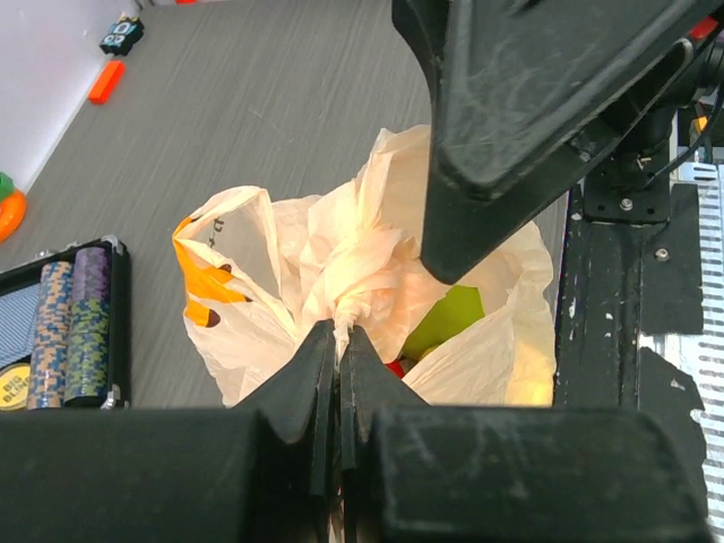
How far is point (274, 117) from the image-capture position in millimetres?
625

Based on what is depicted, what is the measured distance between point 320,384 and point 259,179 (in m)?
0.518

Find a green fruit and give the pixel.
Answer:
(445,322)

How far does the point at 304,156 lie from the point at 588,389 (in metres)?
0.388

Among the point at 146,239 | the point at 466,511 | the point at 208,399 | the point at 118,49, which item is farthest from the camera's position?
the point at 118,49

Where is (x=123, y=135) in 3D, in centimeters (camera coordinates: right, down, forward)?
(-33.8, -19.4, 67.8)

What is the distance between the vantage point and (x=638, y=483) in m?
0.032

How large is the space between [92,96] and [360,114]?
44.0 centimetres

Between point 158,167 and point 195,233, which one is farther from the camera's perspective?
point 158,167

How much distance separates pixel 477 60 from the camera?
90 mm

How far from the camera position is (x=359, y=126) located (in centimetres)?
58.3

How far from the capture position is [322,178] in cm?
55.9

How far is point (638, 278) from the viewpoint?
425 millimetres

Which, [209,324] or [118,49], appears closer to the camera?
[209,324]

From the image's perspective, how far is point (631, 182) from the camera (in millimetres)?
454

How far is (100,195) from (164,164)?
97 mm

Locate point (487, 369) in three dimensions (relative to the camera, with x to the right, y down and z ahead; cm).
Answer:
(5.0, 3.9, 19.8)

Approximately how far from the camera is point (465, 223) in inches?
5.80
